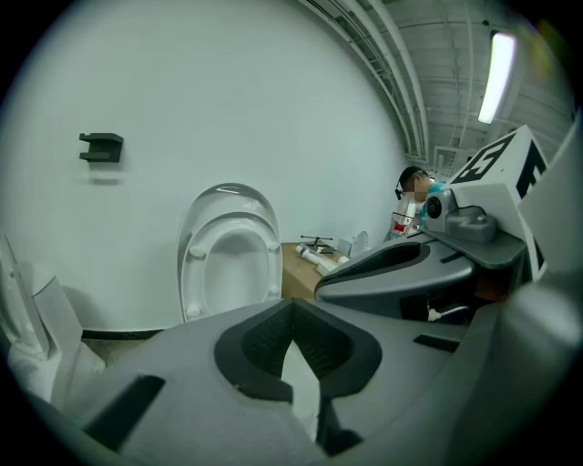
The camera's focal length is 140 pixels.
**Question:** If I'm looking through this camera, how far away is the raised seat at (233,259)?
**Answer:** Along the camera's viewing axis, the raised seat at (233,259) is 46.4 cm out.

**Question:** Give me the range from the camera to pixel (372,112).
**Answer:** Pixel (372,112) appears at a camera distance of 118.1 cm.

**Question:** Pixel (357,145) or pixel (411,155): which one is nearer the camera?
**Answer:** Between pixel (411,155) and pixel (357,145), the nearer to the camera turns out to be pixel (357,145).

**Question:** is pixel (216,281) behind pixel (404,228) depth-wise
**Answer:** no

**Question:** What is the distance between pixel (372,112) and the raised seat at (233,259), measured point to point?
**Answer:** Pixel (372,112) and the raised seat at (233,259) are 201.9 cm apart.

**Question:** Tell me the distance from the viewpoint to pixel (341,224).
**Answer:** From where the picture was taken, pixel (341,224) is about 126.3 cm away.

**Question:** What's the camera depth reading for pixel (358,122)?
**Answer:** The depth of pixel (358,122) is 107.0 cm.

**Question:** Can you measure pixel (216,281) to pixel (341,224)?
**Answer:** The vector from pixel (216,281) to pixel (341,224) has a length of 113.3 cm.

